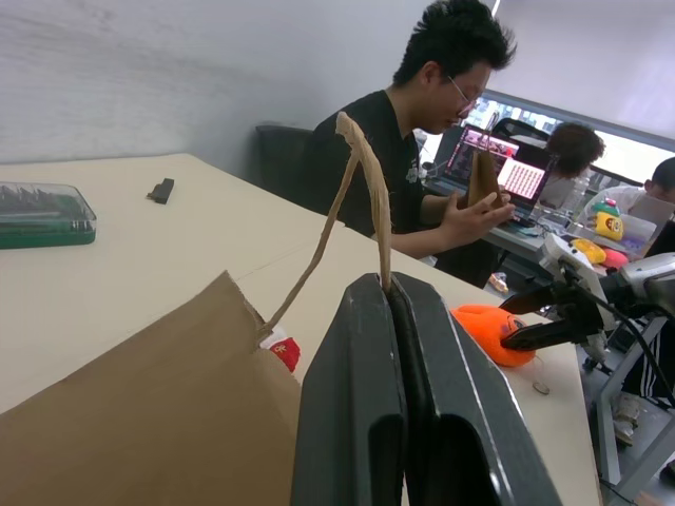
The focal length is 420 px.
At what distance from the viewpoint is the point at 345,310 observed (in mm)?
77

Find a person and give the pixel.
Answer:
[373, 140]

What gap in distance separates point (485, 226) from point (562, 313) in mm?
465

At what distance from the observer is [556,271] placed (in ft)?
1.520

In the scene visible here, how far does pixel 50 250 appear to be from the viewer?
1.501ft

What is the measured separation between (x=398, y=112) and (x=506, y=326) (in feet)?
2.052

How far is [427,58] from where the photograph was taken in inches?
35.03

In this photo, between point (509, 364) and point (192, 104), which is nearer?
point (509, 364)

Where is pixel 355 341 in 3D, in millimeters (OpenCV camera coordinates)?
(3, 13, 66)

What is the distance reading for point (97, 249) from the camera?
48.8 cm

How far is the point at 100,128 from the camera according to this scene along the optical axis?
0.770m

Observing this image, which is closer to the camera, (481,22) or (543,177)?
(481,22)

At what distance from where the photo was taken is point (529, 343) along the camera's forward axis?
46.9cm

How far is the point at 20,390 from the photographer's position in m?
0.272

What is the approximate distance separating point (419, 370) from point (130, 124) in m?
0.909

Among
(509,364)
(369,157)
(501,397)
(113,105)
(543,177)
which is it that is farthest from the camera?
(543,177)

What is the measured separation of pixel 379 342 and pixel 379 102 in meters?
0.941

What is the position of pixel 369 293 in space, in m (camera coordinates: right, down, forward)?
(0.007, 0.007, 0.081)
